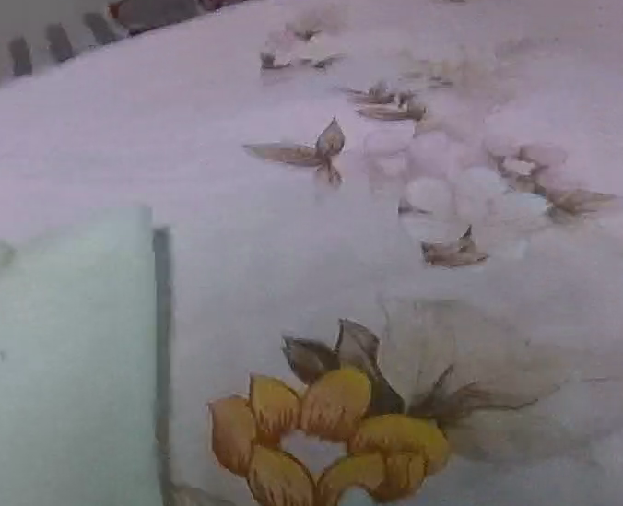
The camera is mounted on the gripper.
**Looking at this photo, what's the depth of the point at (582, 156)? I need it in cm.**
28.5 centimetres, roughly.

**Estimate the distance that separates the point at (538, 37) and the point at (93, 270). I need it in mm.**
~303 millimetres

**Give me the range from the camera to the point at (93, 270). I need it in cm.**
About 24.9 centimetres from the camera.

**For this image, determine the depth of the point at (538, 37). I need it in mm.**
It's 397 millimetres away.

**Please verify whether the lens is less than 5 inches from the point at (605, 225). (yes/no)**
no

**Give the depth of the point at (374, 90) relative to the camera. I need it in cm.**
35.5 centimetres from the camera.

